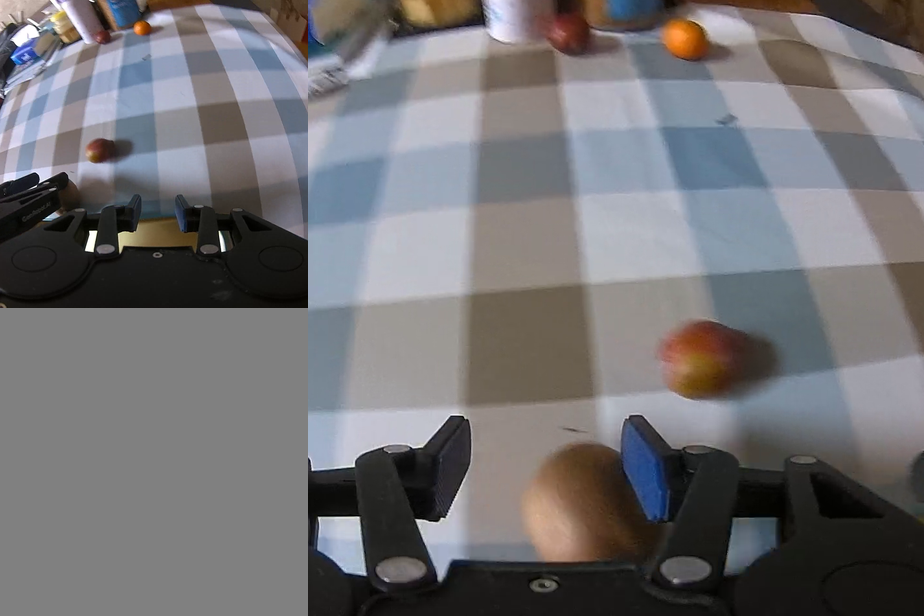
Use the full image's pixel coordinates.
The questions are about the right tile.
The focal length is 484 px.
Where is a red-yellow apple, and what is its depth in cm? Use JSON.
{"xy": [701, 357], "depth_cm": 19.8}
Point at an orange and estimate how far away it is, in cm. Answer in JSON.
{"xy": [685, 38], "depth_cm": 35.3}
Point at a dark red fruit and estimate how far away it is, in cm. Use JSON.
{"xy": [568, 32], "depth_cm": 36.1}
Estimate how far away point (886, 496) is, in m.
0.184
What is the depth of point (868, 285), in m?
0.245
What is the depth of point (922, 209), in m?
0.273
